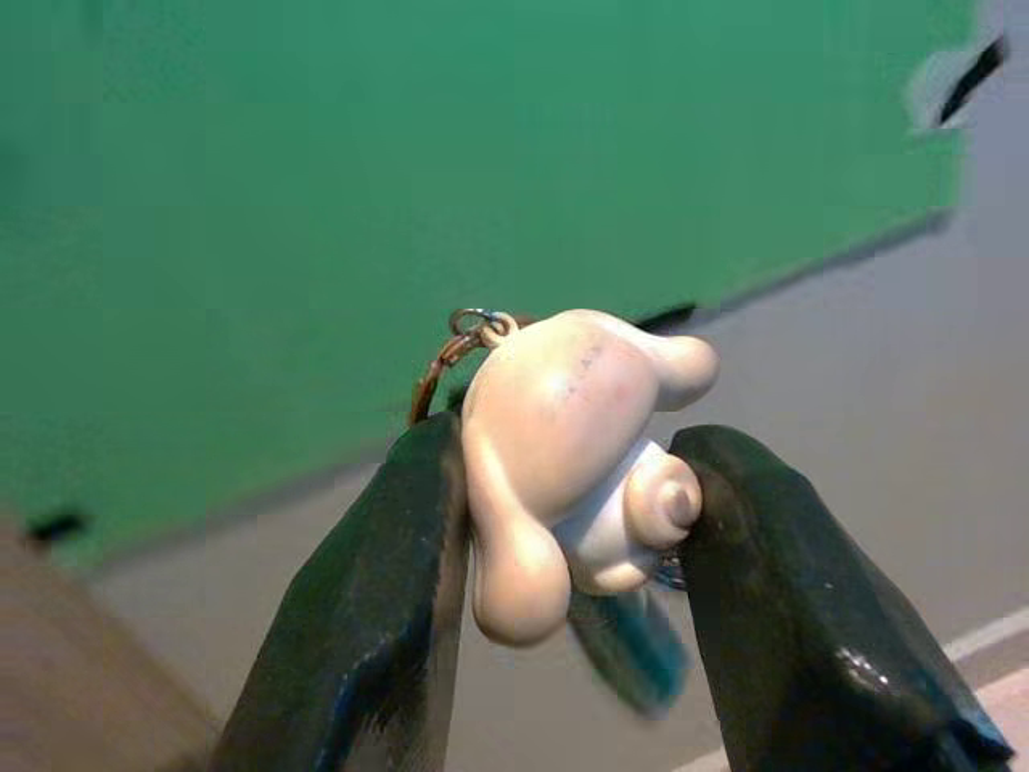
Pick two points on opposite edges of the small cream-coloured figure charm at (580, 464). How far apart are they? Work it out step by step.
Physical span ≈ 4.3 cm
Edges: (560, 626), (600, 312)
Apparent span = √((600 − 560)² + (626 − 312)²) = 317 px
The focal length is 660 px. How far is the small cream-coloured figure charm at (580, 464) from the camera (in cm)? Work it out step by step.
Depth = focal length × physical span / apparent span = 660 × 4.3 / 317 = 9.0 cm
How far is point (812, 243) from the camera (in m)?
0.42
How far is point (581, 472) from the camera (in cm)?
8.1
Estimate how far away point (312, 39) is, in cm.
28.9
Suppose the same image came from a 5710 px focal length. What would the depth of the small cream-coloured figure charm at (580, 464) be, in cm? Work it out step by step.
Depth = focal length × physical span / apparent span = 5710 × 4.3 / 317 = 77.5 cm
